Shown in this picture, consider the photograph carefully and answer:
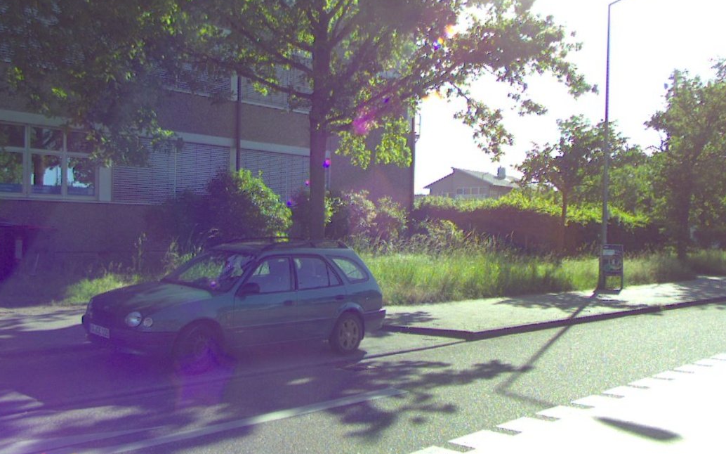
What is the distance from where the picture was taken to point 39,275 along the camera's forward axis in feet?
43.6

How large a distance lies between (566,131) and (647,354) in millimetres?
17703

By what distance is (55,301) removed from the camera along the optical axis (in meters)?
11.5

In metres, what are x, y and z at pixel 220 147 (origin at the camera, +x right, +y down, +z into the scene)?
(-5.10, -2.73, 24.52)

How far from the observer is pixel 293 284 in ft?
28.5

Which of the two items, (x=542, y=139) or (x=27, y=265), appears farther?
(x=542, y=139)

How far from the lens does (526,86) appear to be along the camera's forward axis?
57.1 feet

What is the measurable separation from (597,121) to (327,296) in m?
19.8

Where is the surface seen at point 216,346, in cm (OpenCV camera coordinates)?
(-167, 131, 776)

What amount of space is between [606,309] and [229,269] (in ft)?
29.3

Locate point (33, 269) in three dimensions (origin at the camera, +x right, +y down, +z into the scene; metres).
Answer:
(-6.23, 0.77, 12.38)

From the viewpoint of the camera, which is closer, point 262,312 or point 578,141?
point 262,312

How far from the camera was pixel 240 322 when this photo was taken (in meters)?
7.92

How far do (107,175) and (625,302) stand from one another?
48.4 feet

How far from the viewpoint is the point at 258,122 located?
25772 mm

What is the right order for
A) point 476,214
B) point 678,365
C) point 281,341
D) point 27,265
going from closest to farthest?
point 281,341 < point 678,365 < point 27,265 < point 476,214

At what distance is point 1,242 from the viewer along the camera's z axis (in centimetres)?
1506

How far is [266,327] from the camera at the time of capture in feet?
27.0

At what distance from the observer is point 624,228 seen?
3557 centimetres

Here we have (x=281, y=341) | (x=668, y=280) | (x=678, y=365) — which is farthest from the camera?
(x=668, y=280)

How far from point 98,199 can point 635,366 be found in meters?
16.5

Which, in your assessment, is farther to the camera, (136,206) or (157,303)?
(136,206)

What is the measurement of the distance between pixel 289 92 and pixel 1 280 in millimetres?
8010
